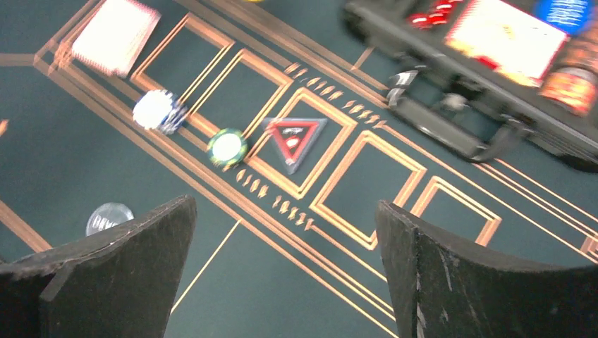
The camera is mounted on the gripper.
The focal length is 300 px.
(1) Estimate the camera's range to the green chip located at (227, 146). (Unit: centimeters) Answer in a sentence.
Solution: The depth of the green chip located at (227, 146) is 32.7 cm.
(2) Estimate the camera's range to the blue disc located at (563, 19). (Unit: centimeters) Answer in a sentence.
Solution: The depth of the blue disc located at (563, 19) is 30.1 cm.
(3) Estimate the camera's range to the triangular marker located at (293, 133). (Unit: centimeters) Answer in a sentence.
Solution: The depth of the triangular marker located at (293, 133) is 33.9 cm.
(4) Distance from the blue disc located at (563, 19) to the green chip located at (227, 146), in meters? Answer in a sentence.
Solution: The straight-line distance between the green chip located at (227, 146) and the blue disc located at (563, 19) is 0.366 m.
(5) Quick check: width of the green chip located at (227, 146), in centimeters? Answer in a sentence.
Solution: For the green chip located at (227, 146), the width is 4.2 cm.
